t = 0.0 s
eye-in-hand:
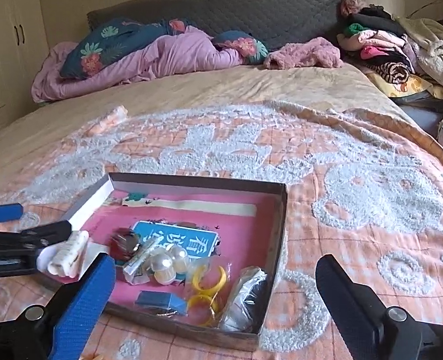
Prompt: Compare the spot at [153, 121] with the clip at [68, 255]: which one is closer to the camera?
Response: clip at [68, 255]

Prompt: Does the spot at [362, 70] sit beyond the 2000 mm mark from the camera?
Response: no

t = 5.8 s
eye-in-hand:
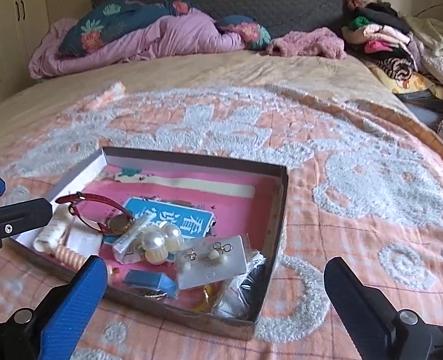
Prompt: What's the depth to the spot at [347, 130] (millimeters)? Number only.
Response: 529

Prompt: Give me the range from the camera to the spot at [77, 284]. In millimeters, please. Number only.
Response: 85

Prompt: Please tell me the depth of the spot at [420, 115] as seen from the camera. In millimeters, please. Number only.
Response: 1190

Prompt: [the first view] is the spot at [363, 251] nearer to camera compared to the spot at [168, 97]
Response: yes

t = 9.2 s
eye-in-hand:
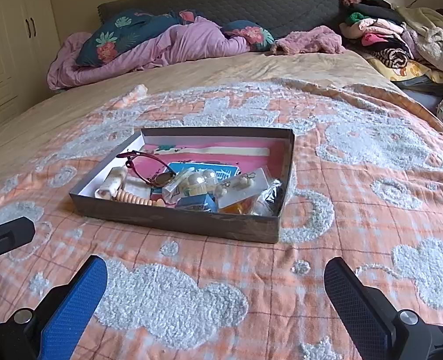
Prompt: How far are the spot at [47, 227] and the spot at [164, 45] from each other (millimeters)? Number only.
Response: 1411

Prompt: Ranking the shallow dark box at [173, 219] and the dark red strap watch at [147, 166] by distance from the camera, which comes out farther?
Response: dark red strap watch

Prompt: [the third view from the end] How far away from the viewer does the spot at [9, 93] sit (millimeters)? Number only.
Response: 1867

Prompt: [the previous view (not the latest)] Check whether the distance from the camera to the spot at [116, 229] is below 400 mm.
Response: yes

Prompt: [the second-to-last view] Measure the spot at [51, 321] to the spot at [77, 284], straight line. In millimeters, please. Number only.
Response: 23

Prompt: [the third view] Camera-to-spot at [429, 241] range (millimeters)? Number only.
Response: 241

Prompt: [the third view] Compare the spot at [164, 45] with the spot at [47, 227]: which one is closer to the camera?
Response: spot at [47, 227]

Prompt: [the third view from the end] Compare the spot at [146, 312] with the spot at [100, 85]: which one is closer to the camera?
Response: spot at [146, 312]

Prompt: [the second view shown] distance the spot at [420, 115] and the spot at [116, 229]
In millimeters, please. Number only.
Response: 1597

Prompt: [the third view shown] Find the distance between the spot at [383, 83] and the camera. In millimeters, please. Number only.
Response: 779

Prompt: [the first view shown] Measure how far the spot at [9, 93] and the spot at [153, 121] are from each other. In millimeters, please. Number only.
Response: 2212

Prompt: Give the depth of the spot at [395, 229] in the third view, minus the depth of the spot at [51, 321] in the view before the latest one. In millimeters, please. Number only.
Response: 203

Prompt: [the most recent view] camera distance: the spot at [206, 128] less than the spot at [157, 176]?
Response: no

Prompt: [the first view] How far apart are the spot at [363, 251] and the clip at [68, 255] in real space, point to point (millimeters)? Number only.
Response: 354

